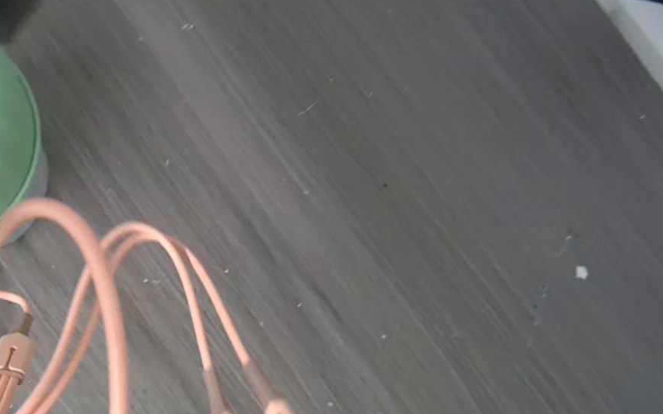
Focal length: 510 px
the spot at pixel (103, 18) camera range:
28.6 cm
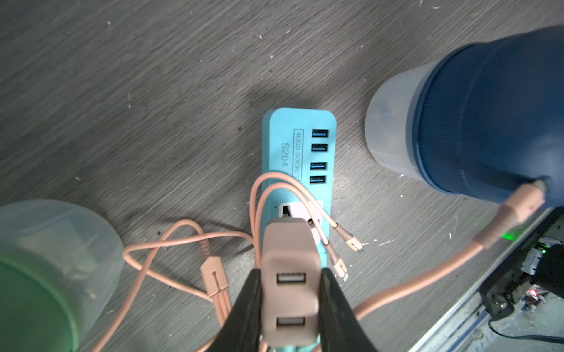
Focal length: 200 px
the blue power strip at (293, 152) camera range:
12.6 cm
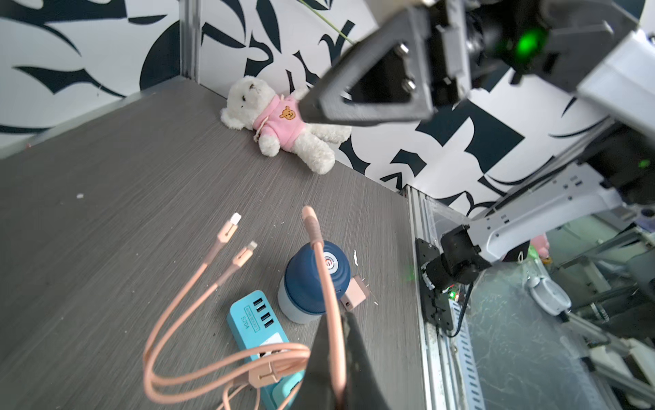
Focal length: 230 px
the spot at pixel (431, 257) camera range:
57.8 cm
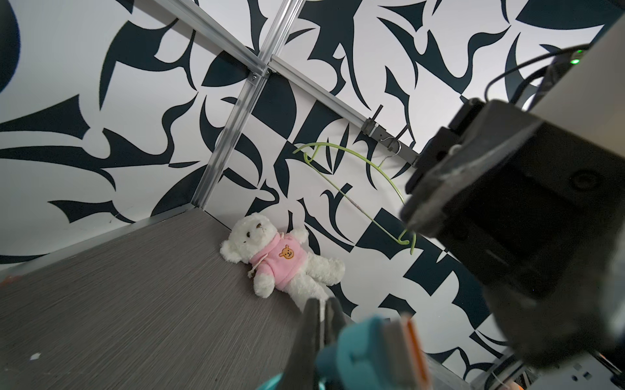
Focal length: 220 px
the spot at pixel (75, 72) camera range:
27.8 cm
